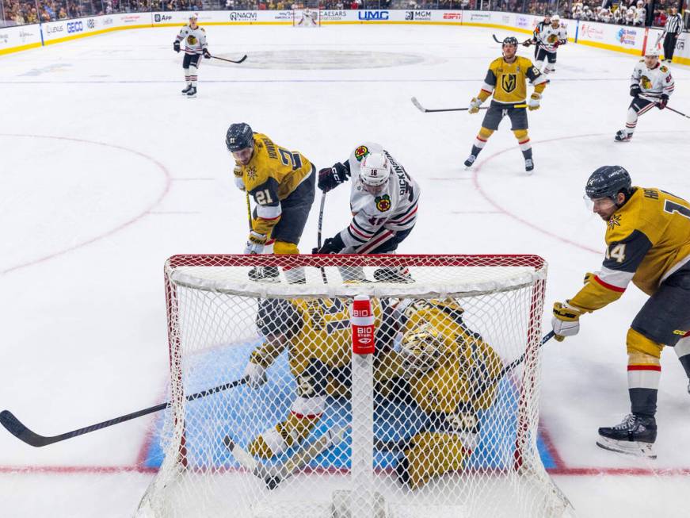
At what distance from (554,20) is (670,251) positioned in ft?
35.0

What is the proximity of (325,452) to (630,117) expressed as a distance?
21.0ft

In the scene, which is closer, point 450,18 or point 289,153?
point 289,153

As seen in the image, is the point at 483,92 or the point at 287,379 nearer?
the point at 287,379

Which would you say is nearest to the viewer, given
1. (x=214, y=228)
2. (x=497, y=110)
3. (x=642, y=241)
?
(x=642, y=241)

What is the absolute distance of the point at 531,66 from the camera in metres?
5.91

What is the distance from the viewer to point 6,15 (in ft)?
50.1

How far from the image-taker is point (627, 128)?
292 inches

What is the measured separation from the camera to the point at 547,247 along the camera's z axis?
179 inches

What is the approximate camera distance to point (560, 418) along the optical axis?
2.71 meters

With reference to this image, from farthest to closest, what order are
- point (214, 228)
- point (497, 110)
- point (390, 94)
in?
point (390, 94)
point (497, 110)
point (214, 228)

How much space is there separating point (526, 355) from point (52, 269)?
3256 mm

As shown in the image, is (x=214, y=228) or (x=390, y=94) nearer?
(x=214, y=228)

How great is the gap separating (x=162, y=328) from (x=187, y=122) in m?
5.44

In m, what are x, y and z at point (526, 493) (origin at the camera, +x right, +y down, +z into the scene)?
(0.63, 0.82, 2.20)

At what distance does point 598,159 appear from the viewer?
6794 millimetres

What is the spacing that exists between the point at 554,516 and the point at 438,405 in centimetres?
51

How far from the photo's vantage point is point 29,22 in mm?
16443

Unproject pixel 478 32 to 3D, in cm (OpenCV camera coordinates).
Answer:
(435, -738, 2062)

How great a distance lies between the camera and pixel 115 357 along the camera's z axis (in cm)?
320

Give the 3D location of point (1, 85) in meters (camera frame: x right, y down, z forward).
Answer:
(-5.94, -3.01, 11.00)

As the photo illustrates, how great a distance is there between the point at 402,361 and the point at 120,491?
1149 mm

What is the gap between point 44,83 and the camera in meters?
11.2
